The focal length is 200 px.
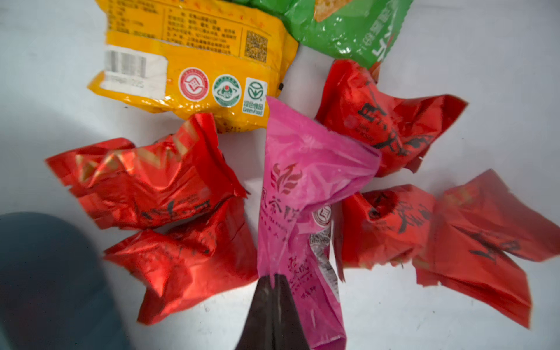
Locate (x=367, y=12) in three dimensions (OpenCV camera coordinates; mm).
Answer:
(49, -79, 103)

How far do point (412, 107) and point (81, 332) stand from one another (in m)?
0.224

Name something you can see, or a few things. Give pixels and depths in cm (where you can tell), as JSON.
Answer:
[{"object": "bench", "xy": [454, 45], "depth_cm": 13.6}, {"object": "pink tea bag", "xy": [296, 187]}]

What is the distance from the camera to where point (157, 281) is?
10.4 centimetres

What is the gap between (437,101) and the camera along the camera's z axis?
0.325 ft

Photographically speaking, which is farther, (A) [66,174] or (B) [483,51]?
(B) [483,51]

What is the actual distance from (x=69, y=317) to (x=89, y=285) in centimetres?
2.1

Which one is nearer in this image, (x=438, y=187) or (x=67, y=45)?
(x=67, y=45)

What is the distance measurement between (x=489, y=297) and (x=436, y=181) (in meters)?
0.069

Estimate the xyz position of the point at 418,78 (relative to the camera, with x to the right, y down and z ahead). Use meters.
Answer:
(0.101, -0.063, 0.137)

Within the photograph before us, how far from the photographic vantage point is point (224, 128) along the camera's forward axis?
117 millimetres

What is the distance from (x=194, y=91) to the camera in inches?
4.01

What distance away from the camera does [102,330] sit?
131mm

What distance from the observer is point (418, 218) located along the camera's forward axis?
4.03 inches

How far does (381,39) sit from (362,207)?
8.7 centimetres

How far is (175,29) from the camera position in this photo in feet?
0.317

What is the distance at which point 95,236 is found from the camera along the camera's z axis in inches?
5.22

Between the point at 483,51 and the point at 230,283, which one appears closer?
the point at 230,283
